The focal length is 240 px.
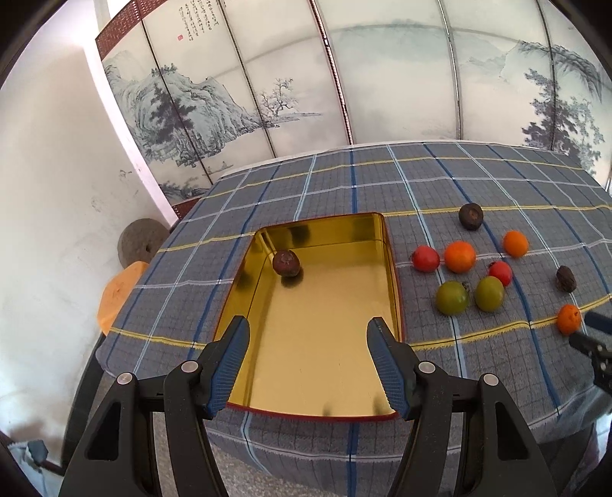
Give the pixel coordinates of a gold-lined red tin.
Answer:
[390,244]

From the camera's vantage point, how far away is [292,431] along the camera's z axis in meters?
0.179

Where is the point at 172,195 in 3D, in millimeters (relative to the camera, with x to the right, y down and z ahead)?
(-1068, -503, 1605)

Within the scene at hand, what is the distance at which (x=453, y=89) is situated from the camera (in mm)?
644

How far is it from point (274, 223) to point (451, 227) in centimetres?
30.9

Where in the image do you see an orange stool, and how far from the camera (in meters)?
(118,290), 0.745 meters

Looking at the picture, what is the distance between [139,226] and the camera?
55.01 inches

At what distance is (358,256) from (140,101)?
1.744 meters

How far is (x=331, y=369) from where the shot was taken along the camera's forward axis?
219 mm

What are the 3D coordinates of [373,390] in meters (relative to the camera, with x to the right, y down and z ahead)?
(0.064, 0.125, 0.192)

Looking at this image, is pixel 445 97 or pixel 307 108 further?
pixel 307 108

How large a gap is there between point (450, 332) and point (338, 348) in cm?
12.3

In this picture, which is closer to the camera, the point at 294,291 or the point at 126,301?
the point at 294,291

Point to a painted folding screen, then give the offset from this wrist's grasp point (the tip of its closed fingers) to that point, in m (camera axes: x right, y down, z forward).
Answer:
(344, 76), offset (0.164, -0.821, 0.650)

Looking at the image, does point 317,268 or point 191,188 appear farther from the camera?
point 191,188

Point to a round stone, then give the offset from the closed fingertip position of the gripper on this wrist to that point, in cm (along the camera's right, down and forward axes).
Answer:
[139,242], offset (-120.3, -14.9, 125.5)

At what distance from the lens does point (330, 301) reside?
0.918 feet

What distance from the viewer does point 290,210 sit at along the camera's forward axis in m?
0.453

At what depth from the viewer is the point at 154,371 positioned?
0.845 ft

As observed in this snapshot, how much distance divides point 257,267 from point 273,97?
106.0cm

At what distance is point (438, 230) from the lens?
0.312 m
